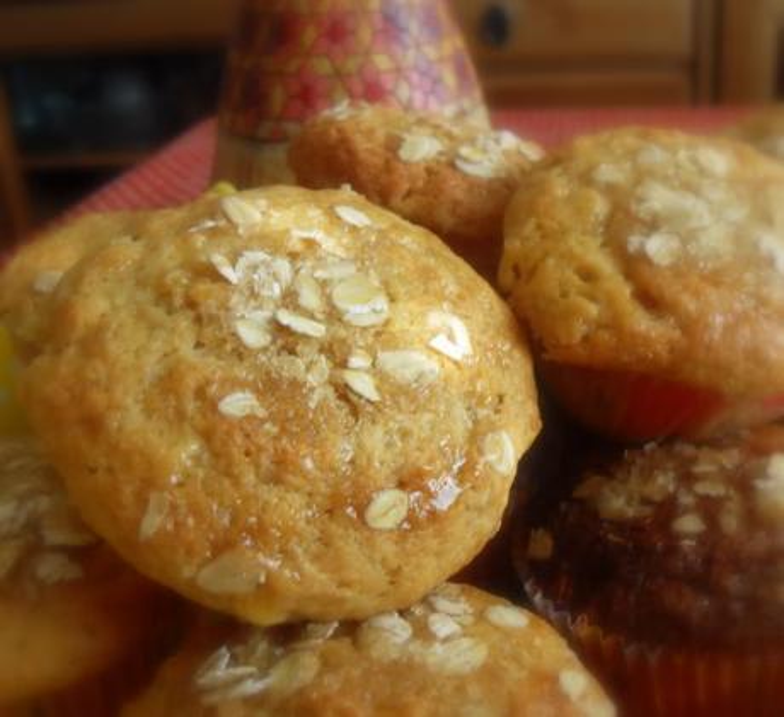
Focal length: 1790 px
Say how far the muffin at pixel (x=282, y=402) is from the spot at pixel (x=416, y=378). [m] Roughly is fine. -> Around 0.02 m.
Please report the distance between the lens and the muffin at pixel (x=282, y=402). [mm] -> Looks like 253 mm.
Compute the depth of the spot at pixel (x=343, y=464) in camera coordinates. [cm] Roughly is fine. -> I'd say 25 cm.
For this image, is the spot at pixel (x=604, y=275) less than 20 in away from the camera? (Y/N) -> Y
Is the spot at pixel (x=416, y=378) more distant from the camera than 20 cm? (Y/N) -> Y
